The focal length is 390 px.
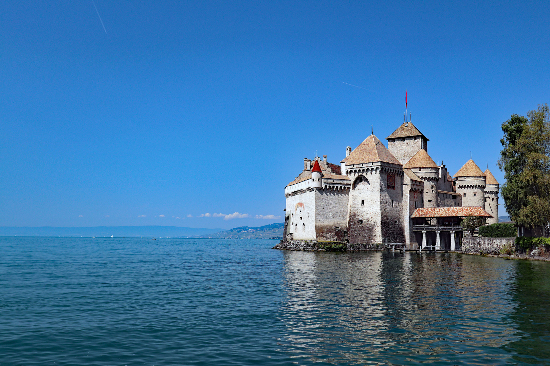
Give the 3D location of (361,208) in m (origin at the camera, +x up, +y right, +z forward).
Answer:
(-3.79, 12.55, 57.44)

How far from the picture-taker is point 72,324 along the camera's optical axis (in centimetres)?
1477

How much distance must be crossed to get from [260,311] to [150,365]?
7.17 meters

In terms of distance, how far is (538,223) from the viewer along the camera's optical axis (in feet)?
127

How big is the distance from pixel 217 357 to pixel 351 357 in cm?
375

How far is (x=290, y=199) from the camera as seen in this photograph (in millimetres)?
68312

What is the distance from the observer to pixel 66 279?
29.1 meters

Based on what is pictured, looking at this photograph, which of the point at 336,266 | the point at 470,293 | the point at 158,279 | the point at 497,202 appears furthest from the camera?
the point at 497,202

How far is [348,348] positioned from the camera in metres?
11.7

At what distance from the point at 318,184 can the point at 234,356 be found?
47.5m

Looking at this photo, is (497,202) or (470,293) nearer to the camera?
(470,293)

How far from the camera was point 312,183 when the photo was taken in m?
58.3

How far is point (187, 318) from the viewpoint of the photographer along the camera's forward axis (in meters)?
15.7

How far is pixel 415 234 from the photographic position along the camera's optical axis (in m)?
59.3

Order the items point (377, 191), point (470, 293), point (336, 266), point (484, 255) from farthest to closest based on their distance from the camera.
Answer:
1. point (377, 191)
2. point (484, 255)
3. point (336, 266)
4. point (470, 293)

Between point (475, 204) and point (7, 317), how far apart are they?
65947 millimetres

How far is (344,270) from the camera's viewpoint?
3134 cm

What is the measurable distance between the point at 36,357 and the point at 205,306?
797 cm

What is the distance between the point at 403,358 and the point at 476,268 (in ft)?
84.7

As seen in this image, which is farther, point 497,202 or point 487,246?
point 497,202

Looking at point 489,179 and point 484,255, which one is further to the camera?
point 489,179

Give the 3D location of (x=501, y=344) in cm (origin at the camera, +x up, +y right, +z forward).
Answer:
(-497, 695, 1209)

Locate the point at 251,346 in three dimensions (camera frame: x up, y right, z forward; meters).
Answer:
(-5.01, -0.73, 12.04)
